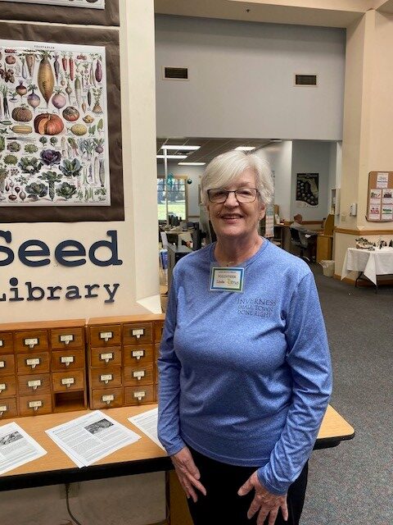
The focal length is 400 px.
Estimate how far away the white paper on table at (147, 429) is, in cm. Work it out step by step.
Endpoints: (155, 407), (163, 450)
Physical size: about 17.3 cm
Apparent size = sqrt((163 - 155)^2 + (450 - 407)^2) = 44 px
Distance from the camera = focal length * physical size / apparent size = 400 * 17.3 / 44 = 157.3 cm
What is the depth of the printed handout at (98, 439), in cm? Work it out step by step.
Endpoints: (45, 431), (140, 438)
Physical size: about 35.4 cm
Apparent size = sqrt((140 - 45)^2 + (438 - 431)^2) = 95 px
Distance from the camera = focal length * physical size / apparent size = 400 * 35.4 / 95 = 149.1 cm
